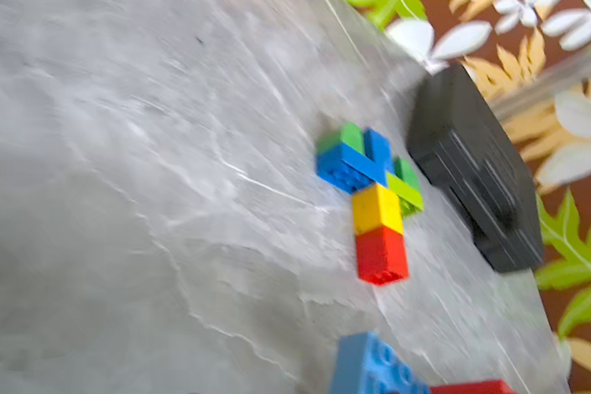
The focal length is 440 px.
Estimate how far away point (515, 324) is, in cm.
59.2
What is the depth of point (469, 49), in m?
0.750
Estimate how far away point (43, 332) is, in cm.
19.6
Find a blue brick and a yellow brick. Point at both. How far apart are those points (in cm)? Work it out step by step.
Blue brick: pixel (370, 374), depth ≈ 19.4 cm
Yellow brick: pixel (374, 202), depth ≈ 39.4 cm
Difference across the image ≈ 7.1 cm
Depth difference = 39.4 − 19.4 = 20.0 cm
Distance = √(difference across the image² + depth difference²) = √(7.1² + 20.0²) = 21.2 cm
